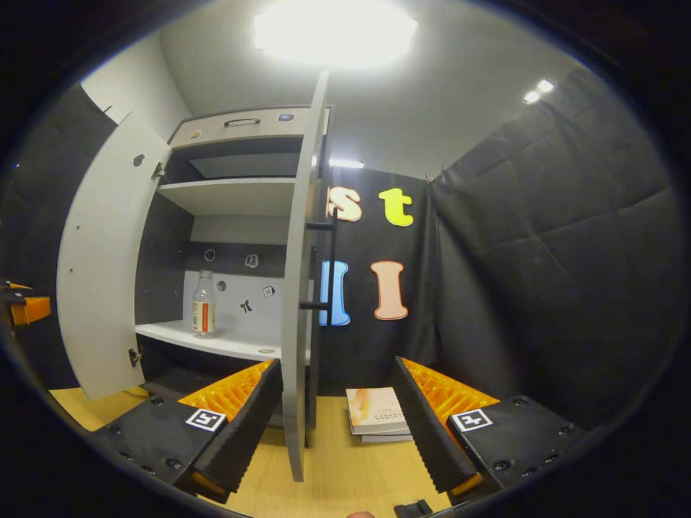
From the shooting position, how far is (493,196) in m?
0.797

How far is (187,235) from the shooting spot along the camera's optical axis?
726 mm

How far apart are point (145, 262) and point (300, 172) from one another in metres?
0.592

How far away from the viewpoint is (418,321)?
1.031 meters

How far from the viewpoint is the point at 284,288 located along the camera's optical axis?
21.5 centimetres

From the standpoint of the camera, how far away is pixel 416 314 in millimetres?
1044

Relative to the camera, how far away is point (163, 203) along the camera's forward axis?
53.7 cm

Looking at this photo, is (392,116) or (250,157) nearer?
(250,157)

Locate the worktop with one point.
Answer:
(345, 467)

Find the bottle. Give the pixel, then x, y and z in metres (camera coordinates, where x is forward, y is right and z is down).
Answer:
[204, 305], at (0.503, -0.368, 0.136)

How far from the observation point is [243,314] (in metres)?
0.718

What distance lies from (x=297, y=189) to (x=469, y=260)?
924 millimetres

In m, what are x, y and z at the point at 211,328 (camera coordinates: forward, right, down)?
(0.513, -0.361, 0.212)

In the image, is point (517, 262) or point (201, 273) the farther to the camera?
point (517, 262)

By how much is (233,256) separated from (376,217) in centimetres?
71.8

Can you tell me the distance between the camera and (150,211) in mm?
474

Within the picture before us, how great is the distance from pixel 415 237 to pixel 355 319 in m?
0.589

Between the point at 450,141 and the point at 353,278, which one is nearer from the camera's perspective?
the point at 353,278

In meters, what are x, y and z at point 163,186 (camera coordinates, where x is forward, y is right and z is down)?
(0.491, -0.545, -0.253)
